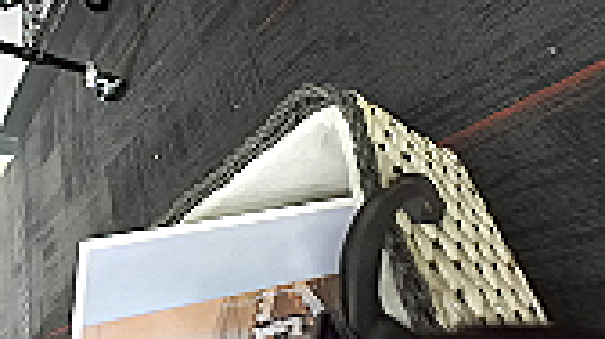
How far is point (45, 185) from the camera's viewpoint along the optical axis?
127.1cm

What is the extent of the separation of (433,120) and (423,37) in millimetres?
100

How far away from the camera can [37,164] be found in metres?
1.35

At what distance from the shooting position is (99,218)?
3.063 ft

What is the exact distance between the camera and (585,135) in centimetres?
27.6

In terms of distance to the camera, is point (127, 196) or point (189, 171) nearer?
point (189, 171)

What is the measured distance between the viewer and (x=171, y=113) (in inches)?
27.85

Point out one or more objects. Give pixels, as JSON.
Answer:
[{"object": "flat box", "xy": [207, 261]}]

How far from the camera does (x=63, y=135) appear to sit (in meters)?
1.17

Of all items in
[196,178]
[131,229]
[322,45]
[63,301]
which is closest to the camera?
[322,45]

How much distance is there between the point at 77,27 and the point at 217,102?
0.87m

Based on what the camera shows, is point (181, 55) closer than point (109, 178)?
Yes

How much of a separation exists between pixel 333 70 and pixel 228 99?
0.23m

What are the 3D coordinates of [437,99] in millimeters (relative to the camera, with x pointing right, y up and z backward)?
(162, 82, -354)

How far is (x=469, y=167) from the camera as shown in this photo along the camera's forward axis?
331mm

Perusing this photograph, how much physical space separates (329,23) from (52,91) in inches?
52.42

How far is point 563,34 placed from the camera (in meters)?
0.29

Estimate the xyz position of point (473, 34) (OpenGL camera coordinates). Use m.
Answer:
(0.192, 0.147, -0.334)
